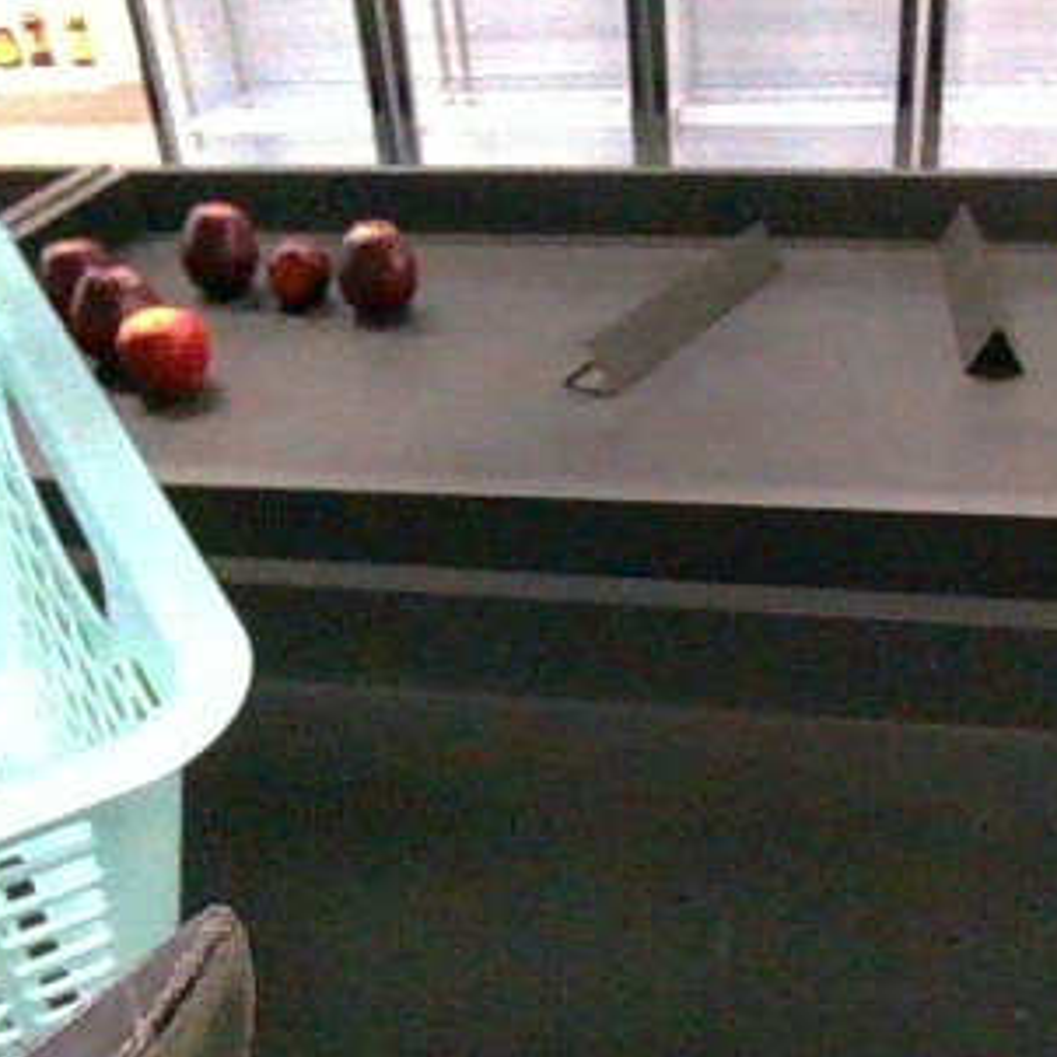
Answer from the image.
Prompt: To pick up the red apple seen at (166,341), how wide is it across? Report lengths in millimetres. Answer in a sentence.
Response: The true width of the red apple seen at (166,341) is 71 mm.

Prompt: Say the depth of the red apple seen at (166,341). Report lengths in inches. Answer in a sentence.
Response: The range from the camera to the red apple seen at (166,341) is 45.1 in.

